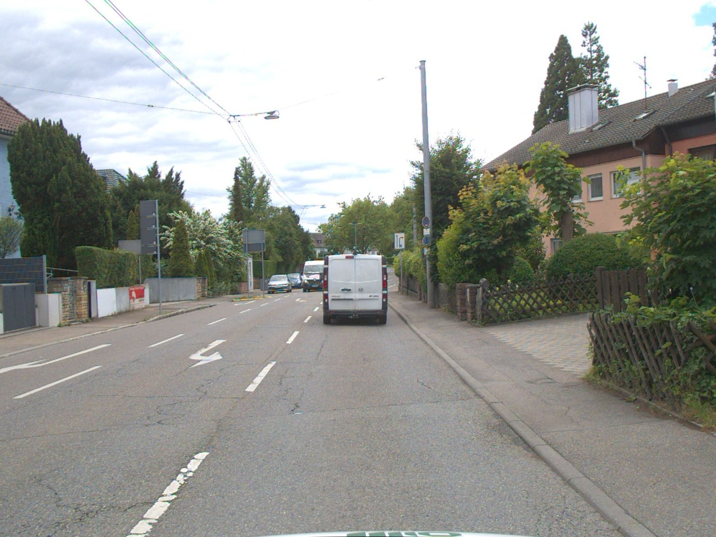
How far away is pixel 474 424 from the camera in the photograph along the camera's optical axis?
732 centimetres

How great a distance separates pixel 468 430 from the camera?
6.93 metres

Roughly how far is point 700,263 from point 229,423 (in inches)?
203

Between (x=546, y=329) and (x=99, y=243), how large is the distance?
67.6 feet

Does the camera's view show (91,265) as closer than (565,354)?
No

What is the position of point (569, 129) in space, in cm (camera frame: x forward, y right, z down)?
(3703, 1091, -682)

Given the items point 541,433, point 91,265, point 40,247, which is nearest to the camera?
point 541,433

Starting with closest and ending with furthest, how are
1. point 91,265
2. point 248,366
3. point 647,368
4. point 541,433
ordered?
point 541,433 → point 647,368 → point 248,366 → point 91,265

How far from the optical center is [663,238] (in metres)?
7.45

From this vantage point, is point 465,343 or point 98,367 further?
point 465,343

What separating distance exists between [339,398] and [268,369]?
2.87m

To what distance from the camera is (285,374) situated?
1073 cm

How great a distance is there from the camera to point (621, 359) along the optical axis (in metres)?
8.49

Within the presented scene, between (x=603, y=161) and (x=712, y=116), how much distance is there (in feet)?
16.8

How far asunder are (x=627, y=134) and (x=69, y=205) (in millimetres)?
22548

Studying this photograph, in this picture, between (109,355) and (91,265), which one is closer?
(109,355)

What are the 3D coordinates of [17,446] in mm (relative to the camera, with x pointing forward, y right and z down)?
(6608, -3089, 1544)

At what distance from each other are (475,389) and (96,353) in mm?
8807

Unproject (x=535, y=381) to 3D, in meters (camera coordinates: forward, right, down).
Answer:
(9.80, 2.42, 1.46)

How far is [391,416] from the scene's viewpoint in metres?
7.62

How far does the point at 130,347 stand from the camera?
612 inches

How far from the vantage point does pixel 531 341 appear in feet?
46.3

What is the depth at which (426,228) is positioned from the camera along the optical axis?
26.2 m
